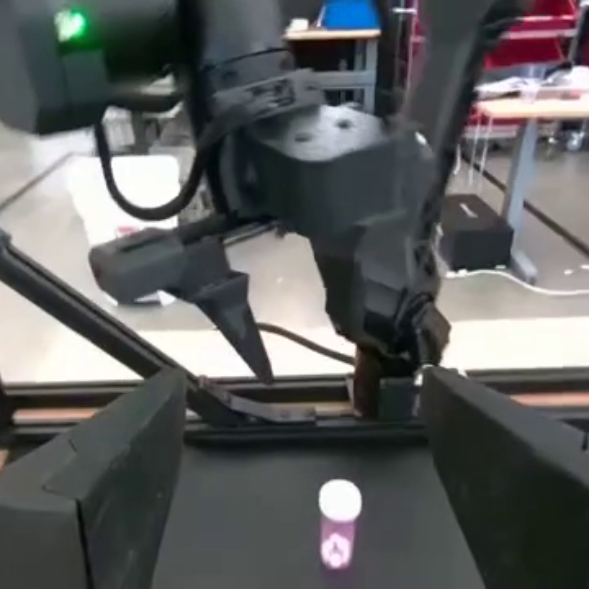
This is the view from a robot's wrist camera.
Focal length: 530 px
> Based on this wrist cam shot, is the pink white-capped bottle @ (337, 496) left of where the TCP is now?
No
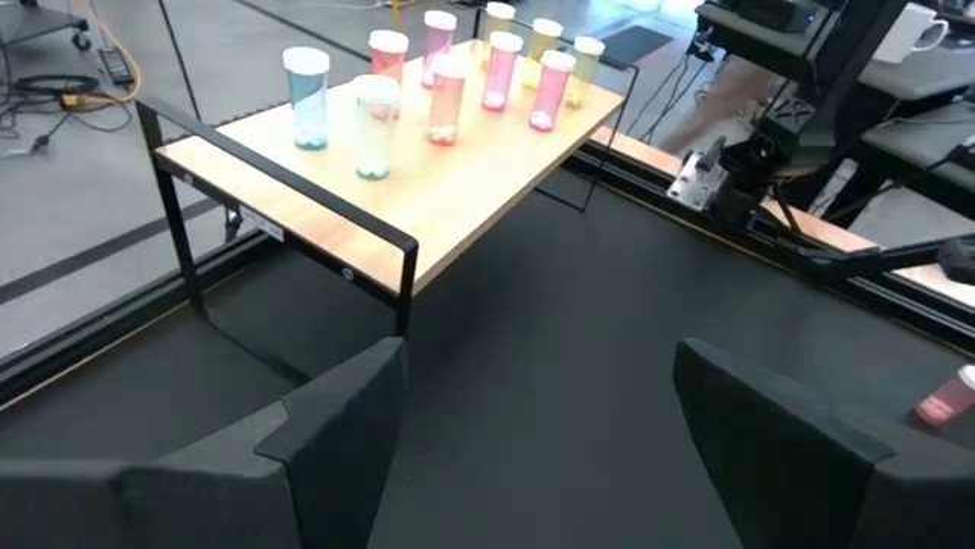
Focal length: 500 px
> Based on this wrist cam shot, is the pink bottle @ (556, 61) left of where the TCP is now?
No
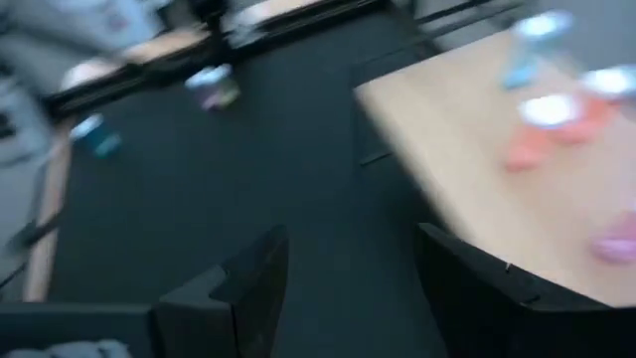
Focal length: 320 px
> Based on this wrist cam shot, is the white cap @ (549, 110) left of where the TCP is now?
No
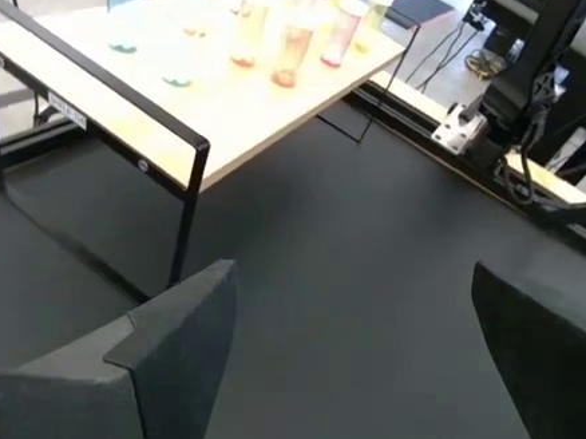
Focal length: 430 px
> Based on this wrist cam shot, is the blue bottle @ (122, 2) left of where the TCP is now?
Yes
